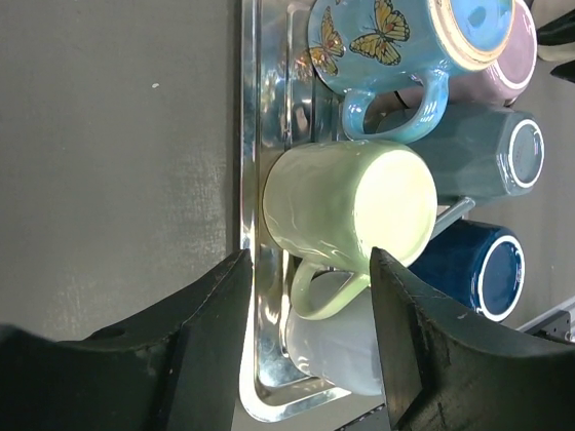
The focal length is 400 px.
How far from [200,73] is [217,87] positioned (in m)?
0.013

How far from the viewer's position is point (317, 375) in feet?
0.986

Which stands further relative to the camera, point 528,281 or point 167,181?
point 528,281

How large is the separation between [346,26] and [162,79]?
4.77 inches

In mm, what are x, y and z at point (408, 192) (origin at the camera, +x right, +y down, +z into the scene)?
(73, -14, 238)

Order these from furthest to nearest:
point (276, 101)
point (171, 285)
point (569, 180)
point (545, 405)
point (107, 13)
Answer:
point (569, 180), point (276, 101), point (171, 285), point (107, 13), point (545, 405)

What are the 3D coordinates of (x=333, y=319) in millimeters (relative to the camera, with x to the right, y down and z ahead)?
(31, 71, 272)

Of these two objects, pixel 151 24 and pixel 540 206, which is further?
pixel 540 206

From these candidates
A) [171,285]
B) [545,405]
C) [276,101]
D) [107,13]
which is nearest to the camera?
[545,405]

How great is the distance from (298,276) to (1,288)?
0.174 metres

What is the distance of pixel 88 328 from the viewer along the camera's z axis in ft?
0.775

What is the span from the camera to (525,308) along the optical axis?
514 millimetres

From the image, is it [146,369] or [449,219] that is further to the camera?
[449,219]

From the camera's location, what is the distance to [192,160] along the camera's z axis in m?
0.258

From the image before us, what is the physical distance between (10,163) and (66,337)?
99 mm

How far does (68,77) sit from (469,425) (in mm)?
240

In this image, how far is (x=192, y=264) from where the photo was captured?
265 millimetres

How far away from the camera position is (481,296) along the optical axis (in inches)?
11.56

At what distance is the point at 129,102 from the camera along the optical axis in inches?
9.25

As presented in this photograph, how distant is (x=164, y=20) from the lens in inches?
9.46

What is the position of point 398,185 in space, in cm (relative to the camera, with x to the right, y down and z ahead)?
(6.6, -1.8, 23.4)

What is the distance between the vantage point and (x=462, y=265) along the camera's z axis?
0.301 metres

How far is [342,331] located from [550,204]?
427mm
